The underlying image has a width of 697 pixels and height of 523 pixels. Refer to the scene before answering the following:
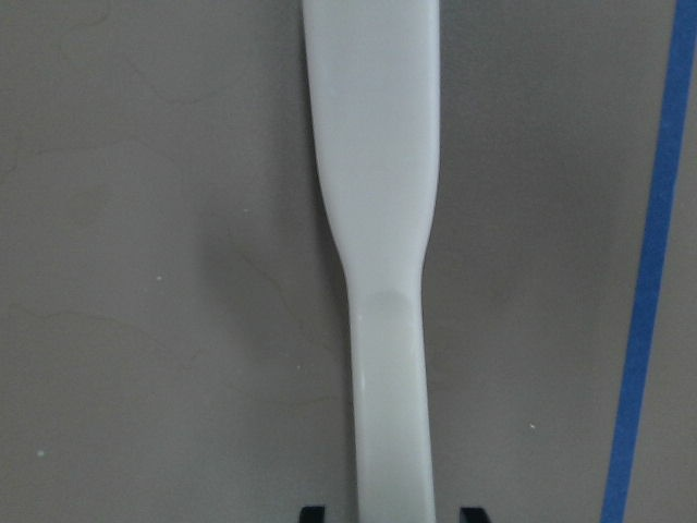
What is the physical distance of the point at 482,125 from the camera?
204mm

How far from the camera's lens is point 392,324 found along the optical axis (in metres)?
0.193

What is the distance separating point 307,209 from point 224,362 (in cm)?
7.6

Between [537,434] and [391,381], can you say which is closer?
[391,381]

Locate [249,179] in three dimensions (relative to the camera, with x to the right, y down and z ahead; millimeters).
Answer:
(-41, -33, 209)

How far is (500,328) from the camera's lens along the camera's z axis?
0.705 feet

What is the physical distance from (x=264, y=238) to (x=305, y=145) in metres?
0.042

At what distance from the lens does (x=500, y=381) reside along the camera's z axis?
218 mm

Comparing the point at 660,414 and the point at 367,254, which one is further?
the point at 660,414

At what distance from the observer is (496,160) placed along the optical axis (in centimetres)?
20.6

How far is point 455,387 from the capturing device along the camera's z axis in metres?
0.218

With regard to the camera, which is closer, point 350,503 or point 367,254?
point 367,254

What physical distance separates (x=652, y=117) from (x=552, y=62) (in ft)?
0.152

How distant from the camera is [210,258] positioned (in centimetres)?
21.4

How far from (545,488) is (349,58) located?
20.0cm

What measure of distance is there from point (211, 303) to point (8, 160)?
10.4cm

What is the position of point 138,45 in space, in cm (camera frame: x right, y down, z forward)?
(-8.5, -8.7, 20.3)

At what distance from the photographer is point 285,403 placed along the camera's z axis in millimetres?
221

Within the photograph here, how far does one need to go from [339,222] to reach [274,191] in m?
0.035

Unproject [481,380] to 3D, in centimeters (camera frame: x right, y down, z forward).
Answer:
(5.7, 5.2, 21.8)

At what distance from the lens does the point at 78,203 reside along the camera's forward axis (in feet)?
0.696
